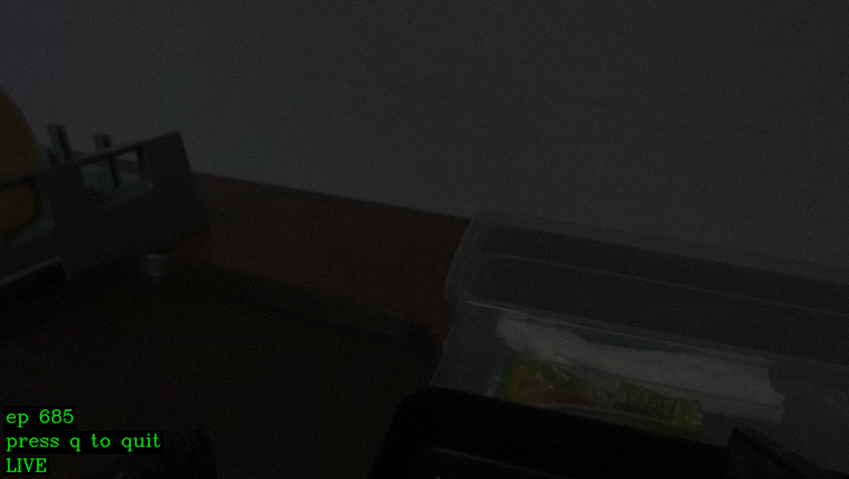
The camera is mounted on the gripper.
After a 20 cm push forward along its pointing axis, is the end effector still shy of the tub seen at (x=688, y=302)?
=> Yes.
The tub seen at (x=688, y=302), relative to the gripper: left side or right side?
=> right
